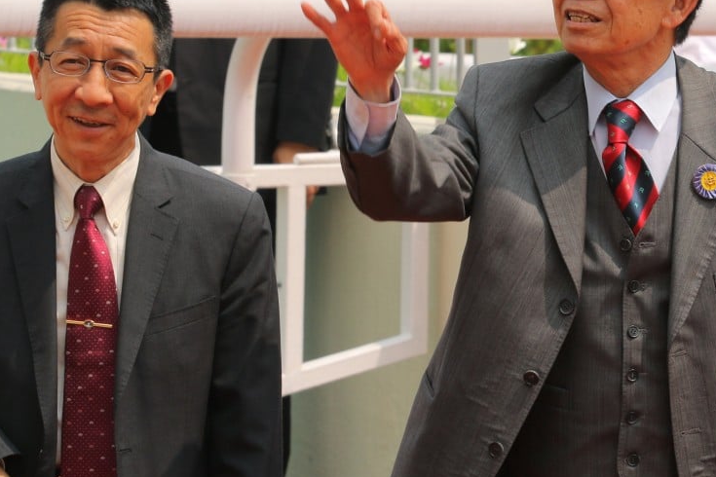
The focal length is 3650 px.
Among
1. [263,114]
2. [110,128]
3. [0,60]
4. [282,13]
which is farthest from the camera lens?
[0,60]

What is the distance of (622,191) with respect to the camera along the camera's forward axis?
583 centimetres

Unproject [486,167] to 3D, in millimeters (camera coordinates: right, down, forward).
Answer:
(207, -114, 5896)

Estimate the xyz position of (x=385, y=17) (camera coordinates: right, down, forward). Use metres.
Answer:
(0.04, -0.31, 5.15)

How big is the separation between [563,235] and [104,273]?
745mm

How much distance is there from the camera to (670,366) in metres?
5.69

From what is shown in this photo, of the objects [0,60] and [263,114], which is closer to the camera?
[263,114]

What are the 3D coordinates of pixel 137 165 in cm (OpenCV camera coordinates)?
(-34, -11, 572)

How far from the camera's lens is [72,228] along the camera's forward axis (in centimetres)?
561

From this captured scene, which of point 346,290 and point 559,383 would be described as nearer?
point 559,383

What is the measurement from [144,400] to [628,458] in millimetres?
787

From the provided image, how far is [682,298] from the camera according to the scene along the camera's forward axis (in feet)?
18.7

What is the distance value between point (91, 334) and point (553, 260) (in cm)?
78

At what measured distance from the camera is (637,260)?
576 cm

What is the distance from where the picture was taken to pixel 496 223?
5821 mm

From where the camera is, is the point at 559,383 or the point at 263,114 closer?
the point at 559,383

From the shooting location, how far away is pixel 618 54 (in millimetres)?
5880

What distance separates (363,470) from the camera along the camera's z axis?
970 cm

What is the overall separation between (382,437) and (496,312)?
3.82 metres

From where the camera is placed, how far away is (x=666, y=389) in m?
5.76

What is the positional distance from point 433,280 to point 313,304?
2.93 ft

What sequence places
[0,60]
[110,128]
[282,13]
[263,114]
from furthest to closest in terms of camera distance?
1. [0,60]
2. [263,114]
3. [282,13]
4. [110,128]

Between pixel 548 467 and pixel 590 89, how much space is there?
0.65 meters
